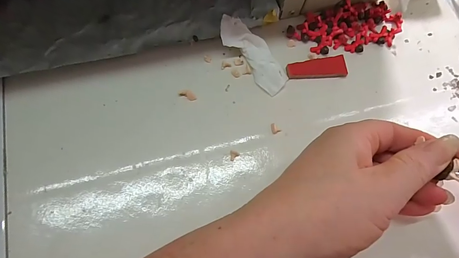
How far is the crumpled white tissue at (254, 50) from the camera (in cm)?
23.3
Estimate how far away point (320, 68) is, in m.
0.234
